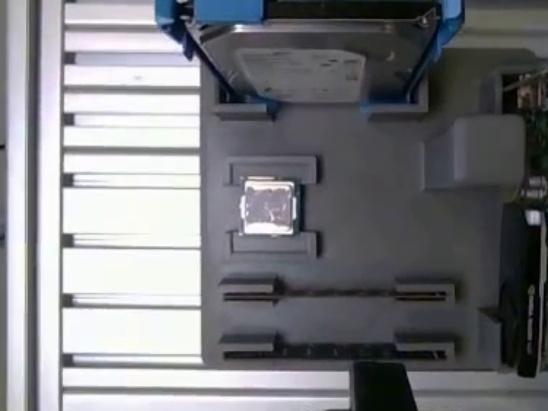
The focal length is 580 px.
Between the surface at <503, 226> and the surface at <112, 242>, the one that comes first in depth is the surface at <503, 226>.
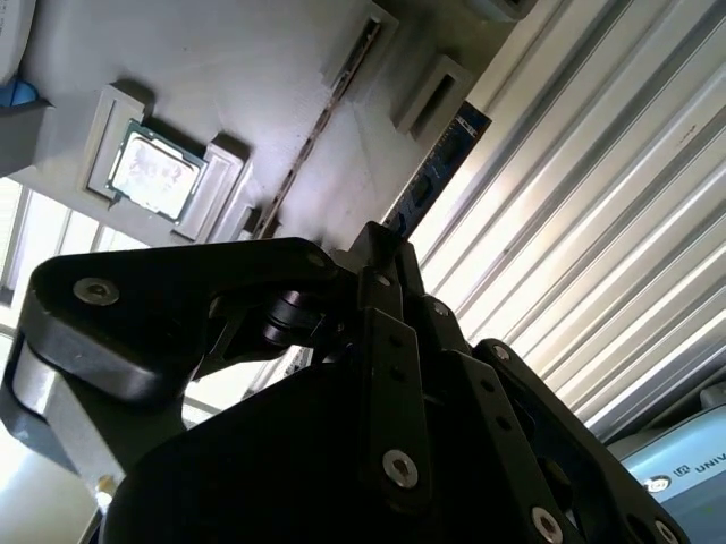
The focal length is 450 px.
Between the surface at <575, 458> and the surface at <651, 124>, the one that comes first in depth is the surface at <575, 458>.
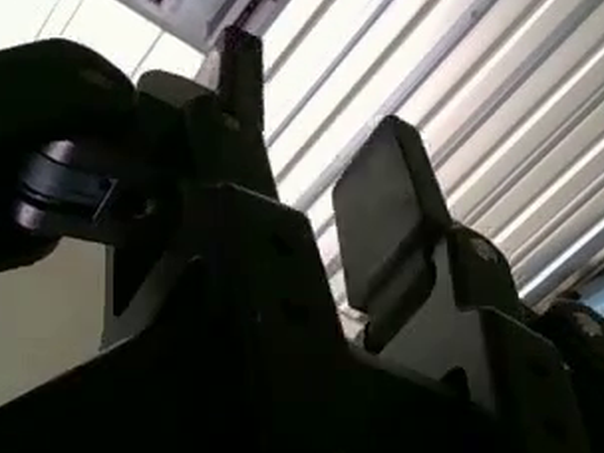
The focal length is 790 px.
Between the surface at <601, 231> and the surface at <243, 94>, the one that comes first in depth is the surface at <243, 94>.
